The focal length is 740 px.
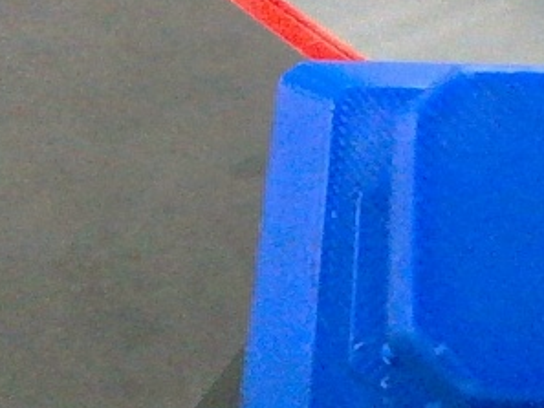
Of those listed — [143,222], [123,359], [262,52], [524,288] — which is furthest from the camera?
[262,52]

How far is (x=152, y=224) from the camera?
0.44 metres

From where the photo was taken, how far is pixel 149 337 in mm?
382

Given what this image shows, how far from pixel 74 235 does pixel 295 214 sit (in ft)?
1.27

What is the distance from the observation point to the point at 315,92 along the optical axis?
2.79 inches

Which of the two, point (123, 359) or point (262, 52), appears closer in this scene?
point (123, 359)

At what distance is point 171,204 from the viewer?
454 millimetres

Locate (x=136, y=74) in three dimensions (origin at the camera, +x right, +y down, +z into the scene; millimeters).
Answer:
(-96, -95, 561)

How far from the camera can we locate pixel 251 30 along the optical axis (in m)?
0.61

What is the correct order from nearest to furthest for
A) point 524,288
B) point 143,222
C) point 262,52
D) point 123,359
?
1. point 524,288
2. point 123,359
3. point 143,222
4. point 262,52

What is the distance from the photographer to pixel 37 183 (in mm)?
469

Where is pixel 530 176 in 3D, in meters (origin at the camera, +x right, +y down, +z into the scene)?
(0.022, -0.002, 0.061)

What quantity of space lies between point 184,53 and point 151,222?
18.8cm

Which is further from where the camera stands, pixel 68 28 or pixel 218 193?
pixel 68 28

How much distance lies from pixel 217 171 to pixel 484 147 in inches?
16.45

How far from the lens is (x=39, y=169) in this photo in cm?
48.0

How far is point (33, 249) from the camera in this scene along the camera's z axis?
42.9 cm

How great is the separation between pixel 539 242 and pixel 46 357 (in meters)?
0.35

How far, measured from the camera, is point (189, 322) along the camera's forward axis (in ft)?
1.27

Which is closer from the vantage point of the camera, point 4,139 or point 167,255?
point 167,255

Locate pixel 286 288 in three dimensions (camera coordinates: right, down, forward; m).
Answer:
(0.001, 0.007, 0.065)
